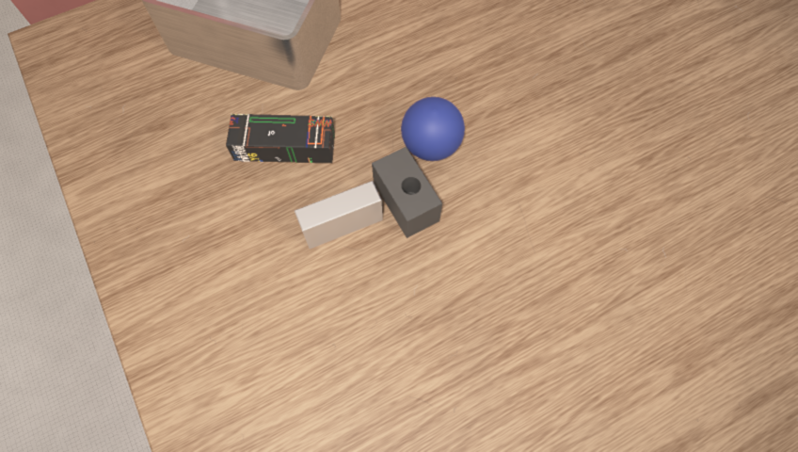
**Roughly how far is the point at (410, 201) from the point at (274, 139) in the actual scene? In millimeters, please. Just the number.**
136

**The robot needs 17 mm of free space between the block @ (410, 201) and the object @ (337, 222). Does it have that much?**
no

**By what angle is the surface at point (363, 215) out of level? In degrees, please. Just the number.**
90

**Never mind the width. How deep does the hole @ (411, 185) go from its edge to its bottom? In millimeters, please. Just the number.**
29

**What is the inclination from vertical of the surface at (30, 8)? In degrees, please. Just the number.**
0

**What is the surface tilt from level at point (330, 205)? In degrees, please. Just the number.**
0

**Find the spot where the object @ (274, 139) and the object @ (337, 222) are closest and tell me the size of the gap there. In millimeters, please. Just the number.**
51

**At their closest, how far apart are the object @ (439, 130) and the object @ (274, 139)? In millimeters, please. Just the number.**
62

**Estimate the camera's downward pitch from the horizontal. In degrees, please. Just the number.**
67

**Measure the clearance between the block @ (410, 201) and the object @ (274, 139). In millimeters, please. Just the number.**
43

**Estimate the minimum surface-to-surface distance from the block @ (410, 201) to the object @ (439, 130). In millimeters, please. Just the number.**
5

